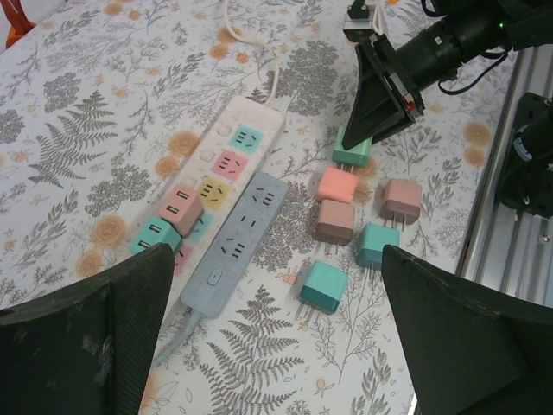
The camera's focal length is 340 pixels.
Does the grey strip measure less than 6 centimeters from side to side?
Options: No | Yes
Yes

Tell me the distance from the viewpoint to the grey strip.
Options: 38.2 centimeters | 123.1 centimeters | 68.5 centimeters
38.2 centimeters

